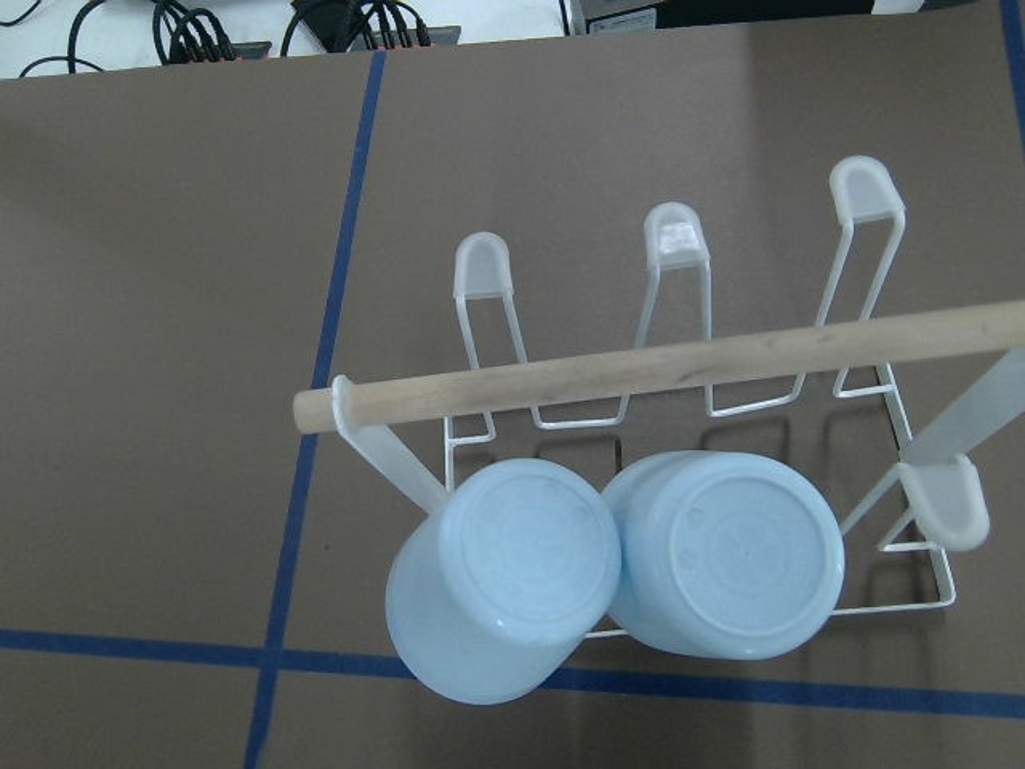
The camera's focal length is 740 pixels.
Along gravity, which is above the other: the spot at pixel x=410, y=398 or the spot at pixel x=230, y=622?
spot at pixel x=410, y=398
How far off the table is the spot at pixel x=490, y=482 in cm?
16.0
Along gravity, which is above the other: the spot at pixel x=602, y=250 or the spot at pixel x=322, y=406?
spot at pixel x=322, y=406
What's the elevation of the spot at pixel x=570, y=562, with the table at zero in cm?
15.7
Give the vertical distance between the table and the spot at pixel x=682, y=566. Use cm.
16.4
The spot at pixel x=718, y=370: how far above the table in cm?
17.4
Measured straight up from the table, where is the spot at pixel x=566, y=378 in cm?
17.5
